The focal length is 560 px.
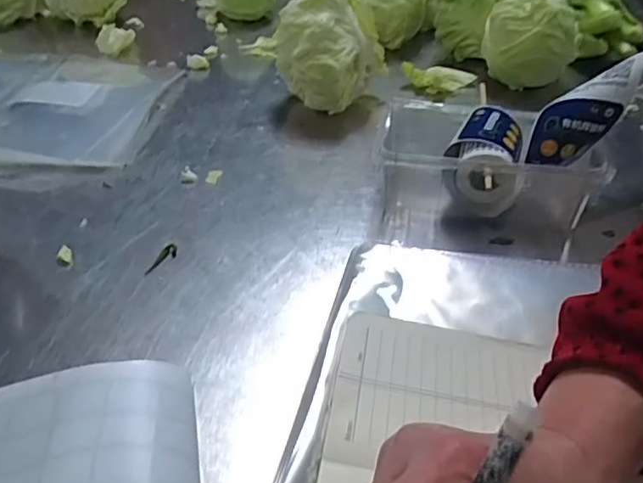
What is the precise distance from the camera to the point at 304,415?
1.071 feet

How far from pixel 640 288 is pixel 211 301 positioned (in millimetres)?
261

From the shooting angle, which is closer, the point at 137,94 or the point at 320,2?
the point at 320,2

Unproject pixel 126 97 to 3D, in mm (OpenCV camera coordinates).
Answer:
(-220, -163, 624)

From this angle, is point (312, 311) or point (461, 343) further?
point (312, 311)

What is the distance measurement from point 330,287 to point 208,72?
45.3cm

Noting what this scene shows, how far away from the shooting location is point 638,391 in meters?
0.256

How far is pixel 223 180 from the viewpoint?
20.68 inches

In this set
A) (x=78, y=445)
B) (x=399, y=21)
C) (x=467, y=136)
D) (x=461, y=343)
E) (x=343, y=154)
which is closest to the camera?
(x=78, y=445)

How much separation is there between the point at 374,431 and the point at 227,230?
22.6cm

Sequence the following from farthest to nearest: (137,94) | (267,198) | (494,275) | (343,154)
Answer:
(137,94), (343,154), (267,198), (494,275)

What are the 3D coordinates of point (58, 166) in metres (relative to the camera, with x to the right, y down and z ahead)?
(-0.252, -0.072, 0.529)

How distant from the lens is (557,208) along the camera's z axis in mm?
441

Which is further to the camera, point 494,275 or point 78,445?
point 494,275

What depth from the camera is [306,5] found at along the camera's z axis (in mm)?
574

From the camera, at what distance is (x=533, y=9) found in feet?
1.969

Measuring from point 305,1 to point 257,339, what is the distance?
0.373 m

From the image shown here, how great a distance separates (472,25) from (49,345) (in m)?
0.597

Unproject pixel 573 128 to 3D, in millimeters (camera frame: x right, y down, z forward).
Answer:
(186, -84, 427)

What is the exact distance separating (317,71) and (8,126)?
0.321m

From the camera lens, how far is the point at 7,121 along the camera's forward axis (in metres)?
0.574

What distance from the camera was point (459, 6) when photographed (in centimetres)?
68.8

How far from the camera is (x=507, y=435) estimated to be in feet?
0.598
